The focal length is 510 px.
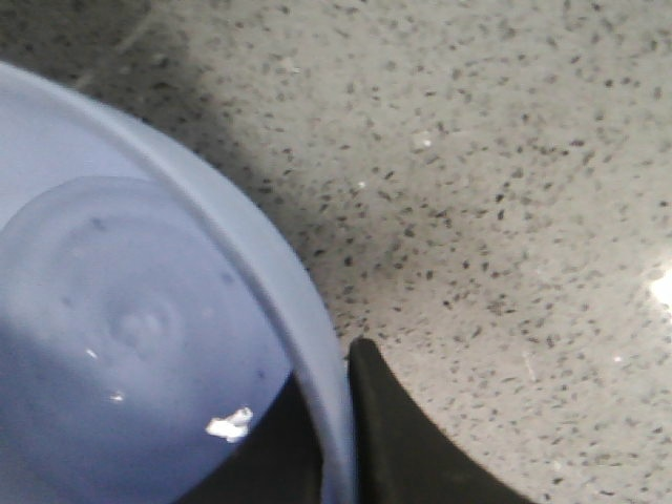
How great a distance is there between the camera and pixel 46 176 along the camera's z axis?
0.149 m

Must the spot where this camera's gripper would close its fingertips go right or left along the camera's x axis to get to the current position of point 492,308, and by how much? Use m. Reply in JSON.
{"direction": "right", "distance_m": 0.041}

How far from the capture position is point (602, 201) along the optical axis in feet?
0.430

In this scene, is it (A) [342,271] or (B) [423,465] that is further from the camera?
(A) [342,271]

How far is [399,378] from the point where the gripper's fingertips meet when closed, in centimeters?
3.5

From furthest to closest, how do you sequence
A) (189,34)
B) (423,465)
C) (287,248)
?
1. (189,34)
2. (287,248)
3. (423,465)

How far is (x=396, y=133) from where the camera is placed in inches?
5.43

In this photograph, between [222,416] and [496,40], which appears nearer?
[496,40]

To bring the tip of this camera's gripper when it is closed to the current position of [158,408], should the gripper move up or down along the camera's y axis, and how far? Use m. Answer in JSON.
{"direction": "down", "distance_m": 0.020}

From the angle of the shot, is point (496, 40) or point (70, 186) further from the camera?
point (70, 186)

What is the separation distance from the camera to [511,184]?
13.4 centimetres

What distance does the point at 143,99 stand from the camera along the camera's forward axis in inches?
5.85

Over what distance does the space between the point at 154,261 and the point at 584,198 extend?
0.121 metres

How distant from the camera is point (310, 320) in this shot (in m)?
0.107

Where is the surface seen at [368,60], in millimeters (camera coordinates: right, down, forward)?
(7, -48, 136)

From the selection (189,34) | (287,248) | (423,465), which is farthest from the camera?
(189,34)

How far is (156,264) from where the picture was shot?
155 mm

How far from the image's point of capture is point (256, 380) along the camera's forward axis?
0.156m

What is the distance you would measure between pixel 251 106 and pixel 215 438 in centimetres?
9.9

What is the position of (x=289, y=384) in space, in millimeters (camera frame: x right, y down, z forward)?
(-9, 26, 94)

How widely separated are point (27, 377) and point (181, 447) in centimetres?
5.4

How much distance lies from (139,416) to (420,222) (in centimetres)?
10.5

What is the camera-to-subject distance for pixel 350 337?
0.148 m

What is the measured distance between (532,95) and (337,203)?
2.26 inches

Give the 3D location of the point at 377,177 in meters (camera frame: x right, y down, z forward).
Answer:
(0.010, -0.017, 0.140)

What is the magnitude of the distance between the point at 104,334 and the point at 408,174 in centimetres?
10.6

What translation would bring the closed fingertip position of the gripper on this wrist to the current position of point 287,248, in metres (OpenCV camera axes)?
(-0.013, -0.030, 0.007)
